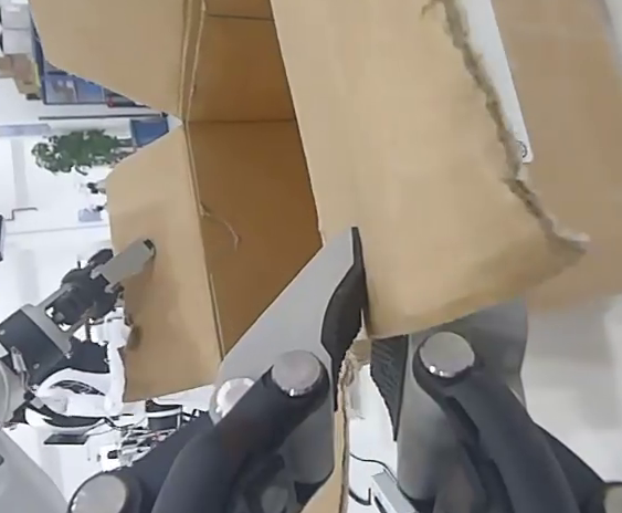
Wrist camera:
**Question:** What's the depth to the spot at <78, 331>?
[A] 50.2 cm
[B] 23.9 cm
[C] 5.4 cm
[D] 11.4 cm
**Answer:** A

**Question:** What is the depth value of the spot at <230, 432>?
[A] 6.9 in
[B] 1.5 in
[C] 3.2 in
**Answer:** C

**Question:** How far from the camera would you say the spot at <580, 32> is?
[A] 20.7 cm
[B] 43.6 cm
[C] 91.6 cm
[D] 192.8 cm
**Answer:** A

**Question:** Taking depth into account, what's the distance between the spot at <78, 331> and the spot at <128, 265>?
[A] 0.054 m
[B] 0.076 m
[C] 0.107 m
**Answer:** B

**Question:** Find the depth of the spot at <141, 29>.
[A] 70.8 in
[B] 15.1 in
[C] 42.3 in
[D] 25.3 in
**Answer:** B

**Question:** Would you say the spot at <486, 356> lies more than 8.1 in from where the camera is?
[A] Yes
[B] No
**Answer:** B

